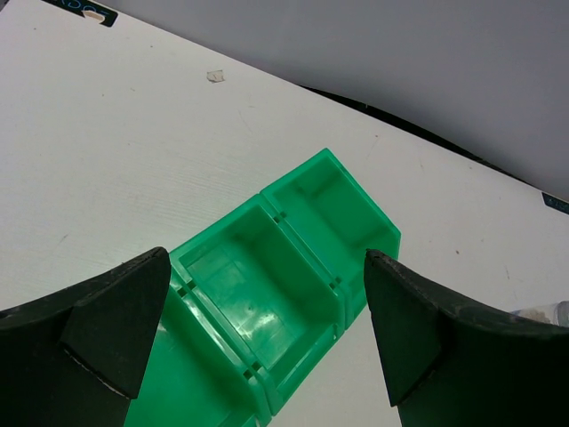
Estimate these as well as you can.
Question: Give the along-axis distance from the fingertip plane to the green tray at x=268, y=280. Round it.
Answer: 12 cm or so.

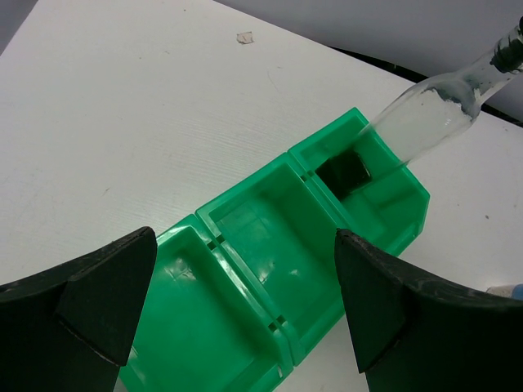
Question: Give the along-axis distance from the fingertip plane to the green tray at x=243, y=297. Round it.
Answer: 3 cm or so.

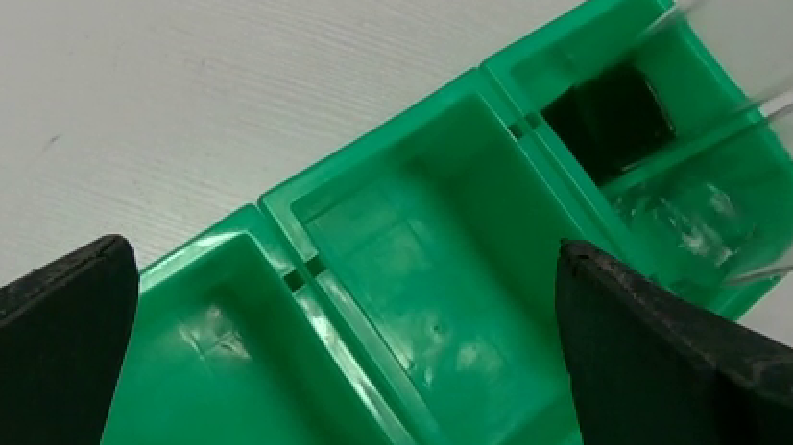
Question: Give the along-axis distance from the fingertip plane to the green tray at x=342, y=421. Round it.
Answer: 3 cm or so.

